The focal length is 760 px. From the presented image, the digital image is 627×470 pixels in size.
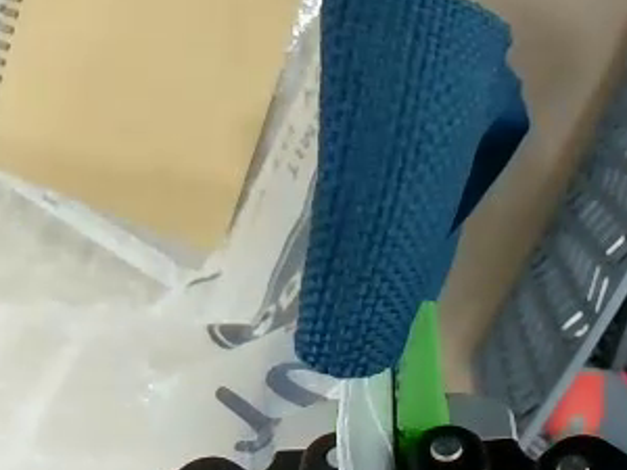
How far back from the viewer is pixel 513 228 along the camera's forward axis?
1.215 ft

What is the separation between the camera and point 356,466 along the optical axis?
0.095 meters

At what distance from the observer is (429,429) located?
10.4 cm

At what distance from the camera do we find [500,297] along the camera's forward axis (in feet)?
1.252

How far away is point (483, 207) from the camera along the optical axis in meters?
0.369

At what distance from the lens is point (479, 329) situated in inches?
15.25

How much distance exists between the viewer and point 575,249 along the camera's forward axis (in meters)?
0.308

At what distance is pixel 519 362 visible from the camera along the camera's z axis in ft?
1.022
